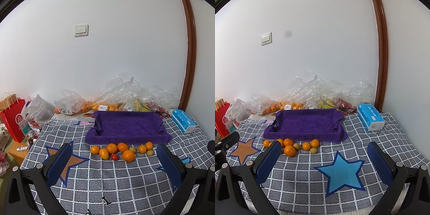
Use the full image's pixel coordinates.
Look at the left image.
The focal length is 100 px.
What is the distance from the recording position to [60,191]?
0.652 feet

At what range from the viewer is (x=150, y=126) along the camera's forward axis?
480 mm

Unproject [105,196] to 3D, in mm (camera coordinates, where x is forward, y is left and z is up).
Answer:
(198, 10, -241)

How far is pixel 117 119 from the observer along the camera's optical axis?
21.51 inches

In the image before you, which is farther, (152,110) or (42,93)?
(42,93)

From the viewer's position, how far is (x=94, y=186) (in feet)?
0.740

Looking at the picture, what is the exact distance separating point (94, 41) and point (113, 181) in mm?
690

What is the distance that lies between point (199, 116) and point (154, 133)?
0.446 metres

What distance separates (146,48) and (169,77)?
0.272m

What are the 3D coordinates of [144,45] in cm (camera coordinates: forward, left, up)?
(53.5, -22.9, 40.4)

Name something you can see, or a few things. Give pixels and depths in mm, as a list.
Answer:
- orange star [74, 161]: 309 mm

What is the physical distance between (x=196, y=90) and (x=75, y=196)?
36.02 inches

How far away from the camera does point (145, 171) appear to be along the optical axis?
26.2cm

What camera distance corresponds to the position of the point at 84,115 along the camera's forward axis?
577mm

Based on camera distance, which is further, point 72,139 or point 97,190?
point 72,139

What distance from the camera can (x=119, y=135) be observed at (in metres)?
0.436

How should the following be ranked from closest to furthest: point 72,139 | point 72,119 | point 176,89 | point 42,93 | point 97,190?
1. point 97,190
2. point 72,139
3. point 72,119
4. point 176,89
5. point 42,93

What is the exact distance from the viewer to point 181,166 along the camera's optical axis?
0.055 metres
